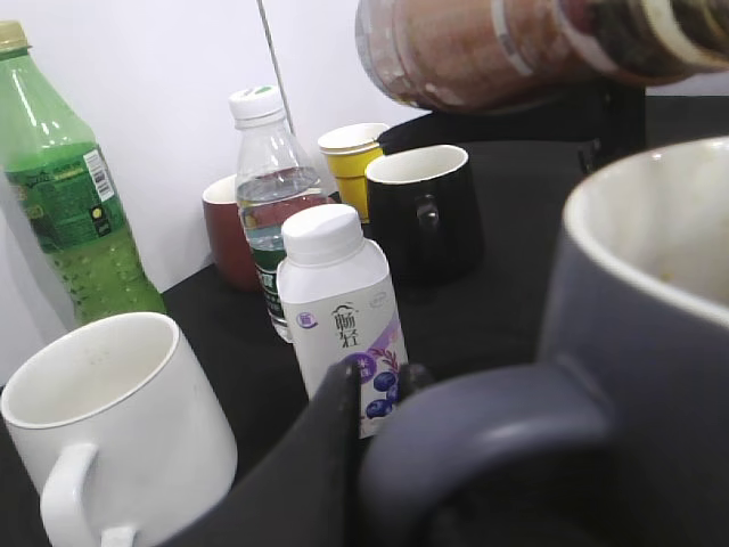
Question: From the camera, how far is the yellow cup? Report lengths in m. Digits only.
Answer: 0.505

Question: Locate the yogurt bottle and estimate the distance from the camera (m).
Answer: (342, 318), 0.260 m

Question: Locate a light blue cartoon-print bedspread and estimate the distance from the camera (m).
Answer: Can't see any light blue cartoon-print bedspread.

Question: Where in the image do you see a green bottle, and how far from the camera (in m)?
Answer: (68, 195), 0.354 m

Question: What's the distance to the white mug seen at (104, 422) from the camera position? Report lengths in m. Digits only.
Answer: 0.220

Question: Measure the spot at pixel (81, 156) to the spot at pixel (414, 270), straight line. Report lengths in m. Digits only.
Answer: 0.233

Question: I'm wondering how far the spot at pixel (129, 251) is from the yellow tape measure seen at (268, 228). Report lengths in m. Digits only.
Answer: Can't see any yellow tape measure.

